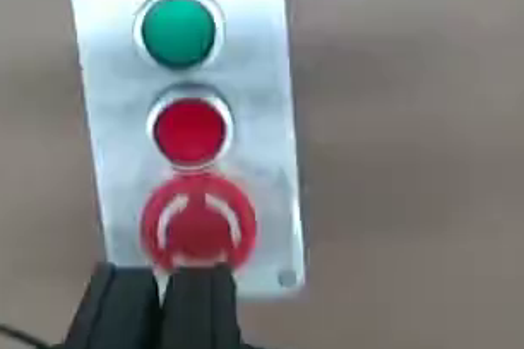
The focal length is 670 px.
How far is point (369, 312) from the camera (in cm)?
31.7
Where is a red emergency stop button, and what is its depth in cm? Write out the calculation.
Pixel: (197, 221)
Endpoints: (140, 224), (253, 218)
Size in pixels = sqrt((253 - 140)^2 + (224 - 218)^2) = 113 px
Actual size: about 3.7 cm
Distance = focal length * actual size / size in pixels = 670 * 3.7 / 113 = 21.9 cm
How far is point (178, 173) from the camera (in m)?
0.226
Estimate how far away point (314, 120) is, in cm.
29.8
